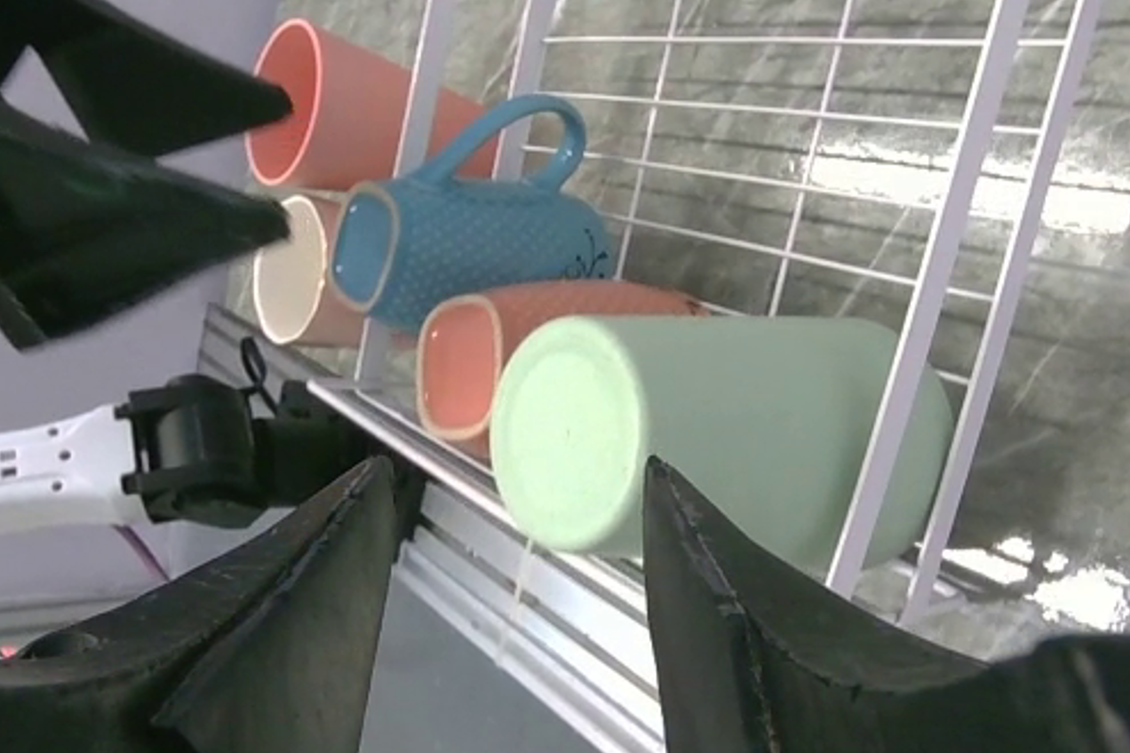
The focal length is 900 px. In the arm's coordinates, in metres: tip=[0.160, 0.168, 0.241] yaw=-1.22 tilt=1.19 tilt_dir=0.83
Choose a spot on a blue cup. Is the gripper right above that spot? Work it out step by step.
Blue cup: pixel (428, 236)
Where the gripper would land: (1063, 470)
Offset right in the image: about -0.171 m
Offset up in the image: about 0.088 m
Image right, in the arm's axes = (cos(yaw), sin(yaw)) = (cos(-1.22), sin(-1.22)) = (0.344, -0.939)
Image up, in the arm's axes = (-sin(yaw), cos(yaw)) = (0.939, 0.344)
Move = offset right * image right + offset up * image up = -0.171 * (0.344, -0.939) + 0.088 * (0.939, 0.344) = (0.024, 0.191) m
New position = tip + move = (0.160, 0.168) + (0.024, 0.191) = (0.184, 0.359) m
Distance to move = sqrt(0.024^2 + 0.191^2) = 0.193 m
Lined up (within 0.02 m)? 0.193 >= 0.02, so no
